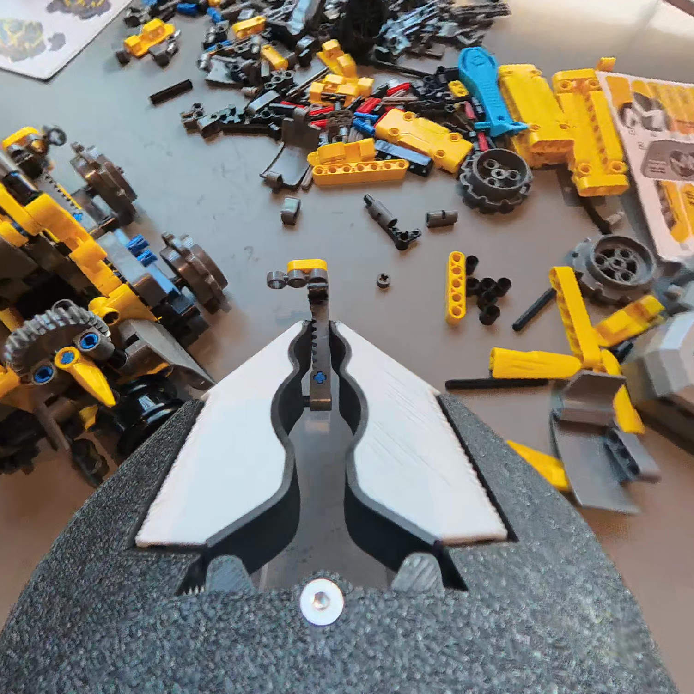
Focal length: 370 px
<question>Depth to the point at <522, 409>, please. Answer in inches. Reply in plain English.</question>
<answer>The distance between the lens and the point at <522, 409> is 7.0 in.</answer>
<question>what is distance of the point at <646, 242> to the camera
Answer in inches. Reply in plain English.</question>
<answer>The point at <646, 242> has a depth from the camera of 8.5 in.</answer>
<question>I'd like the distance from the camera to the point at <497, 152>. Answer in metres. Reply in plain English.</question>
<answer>From the viewpoint of this photo, the point at <497, 152> is 0.223 m away.</answer>
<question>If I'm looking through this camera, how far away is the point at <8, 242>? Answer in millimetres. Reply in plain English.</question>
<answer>In camera coordinates, the point at <8, 242> has a depth of 109 mm.</answer>
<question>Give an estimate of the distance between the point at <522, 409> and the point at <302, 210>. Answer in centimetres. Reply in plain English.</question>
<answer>The segment joining the point at <522, 409> and the point at <302, 210> has a length of 15.9 cm.</answer>
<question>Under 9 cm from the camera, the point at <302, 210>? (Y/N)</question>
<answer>N</answer>
